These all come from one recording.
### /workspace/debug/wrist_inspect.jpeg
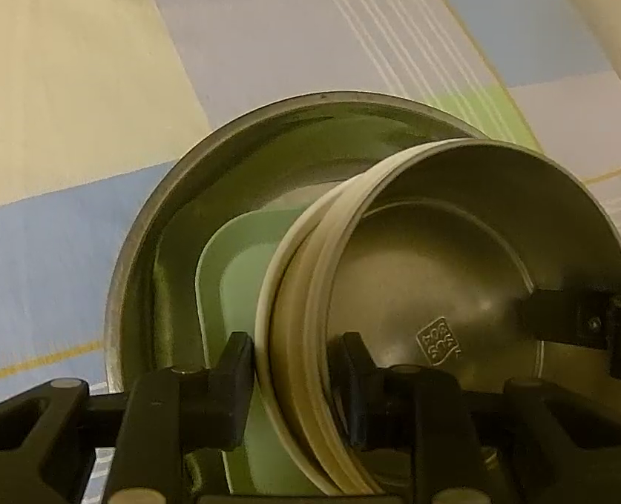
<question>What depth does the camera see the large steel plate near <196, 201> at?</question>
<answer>approx. 214 mm</answer>
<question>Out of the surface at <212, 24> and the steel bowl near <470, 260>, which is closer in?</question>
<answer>the steel bowl near <470, 260></answer>
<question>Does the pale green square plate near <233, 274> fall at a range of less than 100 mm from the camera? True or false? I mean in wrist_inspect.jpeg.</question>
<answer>false</answer>
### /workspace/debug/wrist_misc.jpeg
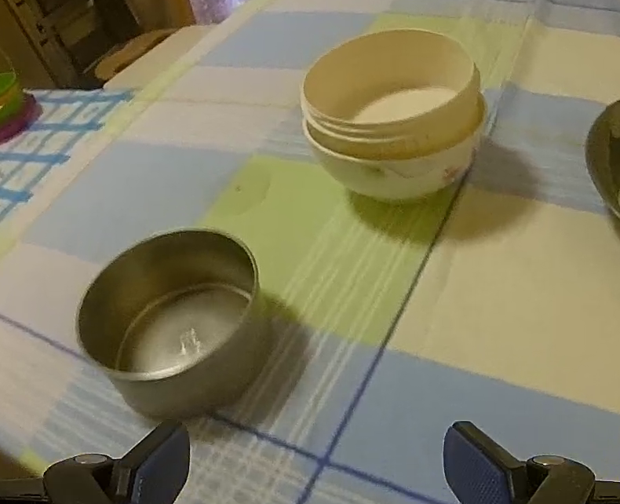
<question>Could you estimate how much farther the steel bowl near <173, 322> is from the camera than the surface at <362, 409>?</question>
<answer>approx. 70 mm</answer>
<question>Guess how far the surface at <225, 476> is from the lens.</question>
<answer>approx. 291 mm</answer>
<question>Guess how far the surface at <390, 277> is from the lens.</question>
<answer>approx. 370 mm</answer>
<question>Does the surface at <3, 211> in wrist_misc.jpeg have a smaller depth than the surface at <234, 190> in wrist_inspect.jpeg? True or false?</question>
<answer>false</answer>
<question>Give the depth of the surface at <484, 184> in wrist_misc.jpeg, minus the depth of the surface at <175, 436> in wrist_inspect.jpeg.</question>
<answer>331 mm</answer>
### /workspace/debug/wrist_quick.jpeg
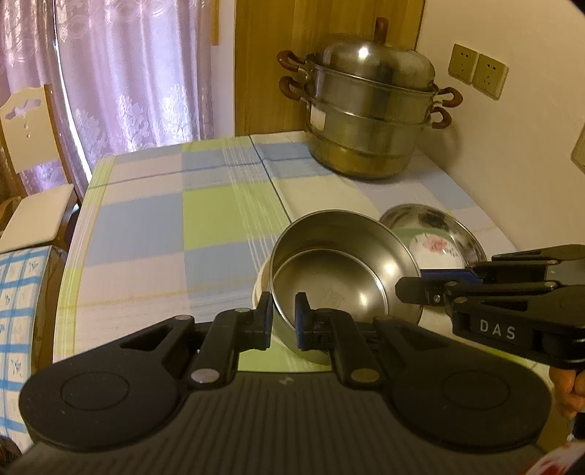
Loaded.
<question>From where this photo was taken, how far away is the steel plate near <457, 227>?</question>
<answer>approx. 437 mm</answer>
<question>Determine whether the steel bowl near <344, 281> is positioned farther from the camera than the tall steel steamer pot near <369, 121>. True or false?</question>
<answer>false</answer>
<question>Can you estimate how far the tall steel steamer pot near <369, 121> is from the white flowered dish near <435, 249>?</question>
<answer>approx. 258 mm</answer>
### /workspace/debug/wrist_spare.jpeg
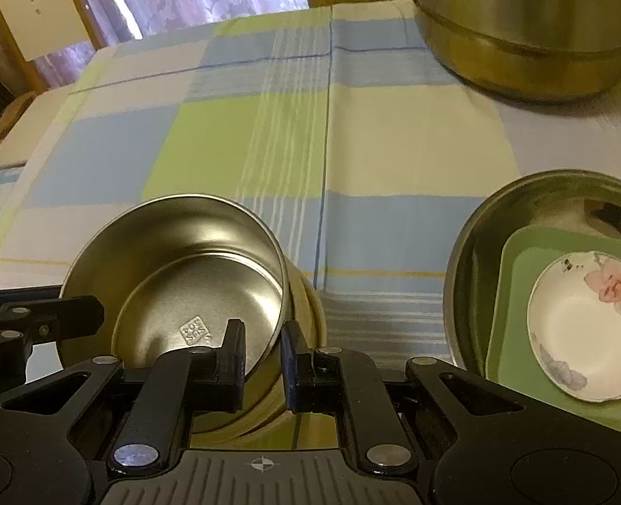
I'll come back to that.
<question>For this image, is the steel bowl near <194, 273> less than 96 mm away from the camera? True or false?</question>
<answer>false</answer>
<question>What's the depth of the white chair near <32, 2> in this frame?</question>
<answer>approx. 1014 mm</answer>
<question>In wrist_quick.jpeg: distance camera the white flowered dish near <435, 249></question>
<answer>approx. 423 mm</answer>
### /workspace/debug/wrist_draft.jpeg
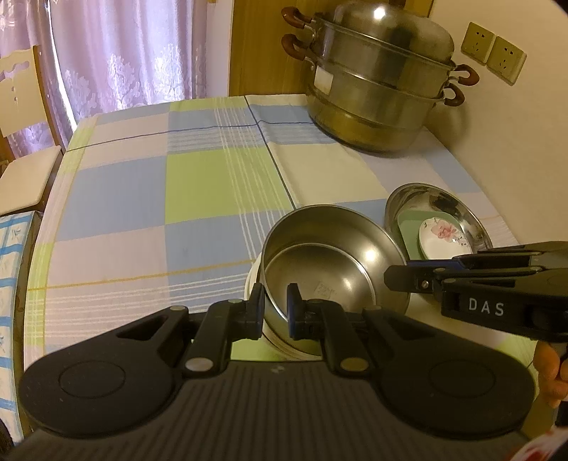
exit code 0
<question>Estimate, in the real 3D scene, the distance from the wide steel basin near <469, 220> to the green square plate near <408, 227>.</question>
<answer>approx. 128 mm</answer>
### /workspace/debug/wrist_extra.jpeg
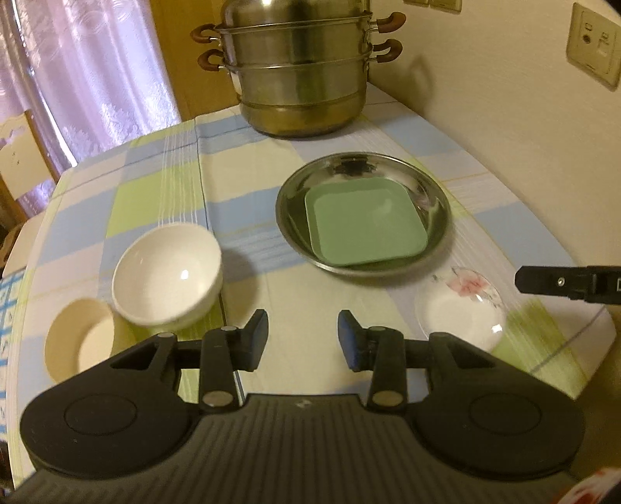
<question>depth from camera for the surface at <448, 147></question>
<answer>approx. 471 mm</answer>
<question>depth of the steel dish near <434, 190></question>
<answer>approx. 345 mm</answer>
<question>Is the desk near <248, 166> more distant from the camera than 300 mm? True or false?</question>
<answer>true</answer>
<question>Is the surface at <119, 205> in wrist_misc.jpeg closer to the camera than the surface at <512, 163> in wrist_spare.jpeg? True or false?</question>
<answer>false</answer>
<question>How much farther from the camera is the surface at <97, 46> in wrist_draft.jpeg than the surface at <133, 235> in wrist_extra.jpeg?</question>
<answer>479 mm</answer>
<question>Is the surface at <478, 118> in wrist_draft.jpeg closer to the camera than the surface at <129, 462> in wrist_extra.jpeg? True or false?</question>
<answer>false</answer>
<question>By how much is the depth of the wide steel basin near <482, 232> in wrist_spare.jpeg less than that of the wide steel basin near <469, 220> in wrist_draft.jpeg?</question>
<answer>91 mm</answer>
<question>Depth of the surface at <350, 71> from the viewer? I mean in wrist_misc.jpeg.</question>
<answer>approx. 418 mm</answer>
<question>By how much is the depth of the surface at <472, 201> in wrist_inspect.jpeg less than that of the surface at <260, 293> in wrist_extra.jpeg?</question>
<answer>133 mm</answer>
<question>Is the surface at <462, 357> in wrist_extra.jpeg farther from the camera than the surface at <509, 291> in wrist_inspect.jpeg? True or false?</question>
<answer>false</answer>
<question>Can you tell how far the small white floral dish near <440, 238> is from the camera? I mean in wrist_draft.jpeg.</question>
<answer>approx. 364 mm</answer>
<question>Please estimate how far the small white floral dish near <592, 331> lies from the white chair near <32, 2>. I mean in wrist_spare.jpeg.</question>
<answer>approx. 1586 mm</answer>
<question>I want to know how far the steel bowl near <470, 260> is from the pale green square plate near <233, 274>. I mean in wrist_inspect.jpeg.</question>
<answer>approx. 98 mm</answer>
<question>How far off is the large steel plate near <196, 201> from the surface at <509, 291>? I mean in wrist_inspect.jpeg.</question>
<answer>approx. 124 mm</answer>
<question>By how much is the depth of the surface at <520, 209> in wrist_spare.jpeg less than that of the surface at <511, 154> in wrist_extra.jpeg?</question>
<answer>86 mm</answer>
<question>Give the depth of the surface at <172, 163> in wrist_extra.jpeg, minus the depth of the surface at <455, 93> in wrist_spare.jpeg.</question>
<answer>105 mm</answer>
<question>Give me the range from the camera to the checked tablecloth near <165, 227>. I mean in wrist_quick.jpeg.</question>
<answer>approx. 423 mm</answer>
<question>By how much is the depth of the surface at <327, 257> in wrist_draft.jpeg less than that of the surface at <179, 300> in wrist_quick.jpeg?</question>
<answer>111 mm</answer>
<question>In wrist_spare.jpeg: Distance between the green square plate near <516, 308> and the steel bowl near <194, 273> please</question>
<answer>approx. 210 mm</answer>
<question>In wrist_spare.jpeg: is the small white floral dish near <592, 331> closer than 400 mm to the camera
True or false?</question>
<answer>true</answer>
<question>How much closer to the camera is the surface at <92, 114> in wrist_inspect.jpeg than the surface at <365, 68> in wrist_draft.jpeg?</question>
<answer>114 mm</answer>
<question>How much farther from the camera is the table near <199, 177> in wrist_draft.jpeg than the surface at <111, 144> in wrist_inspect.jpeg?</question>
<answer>146 mm</answer>
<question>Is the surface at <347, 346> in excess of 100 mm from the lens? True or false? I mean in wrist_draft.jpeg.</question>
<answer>false</answer>
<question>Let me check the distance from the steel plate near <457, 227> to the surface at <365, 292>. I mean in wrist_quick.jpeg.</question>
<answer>approx. 341 mm</answer>
